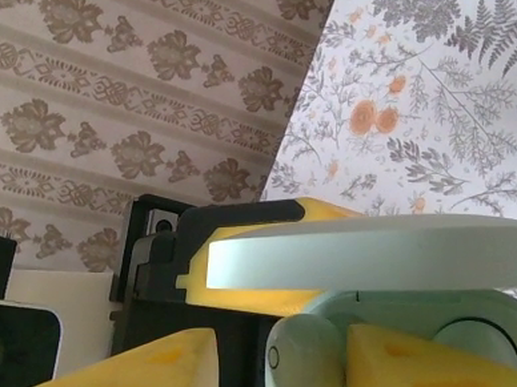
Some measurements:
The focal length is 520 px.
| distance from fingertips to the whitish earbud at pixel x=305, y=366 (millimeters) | 6 |
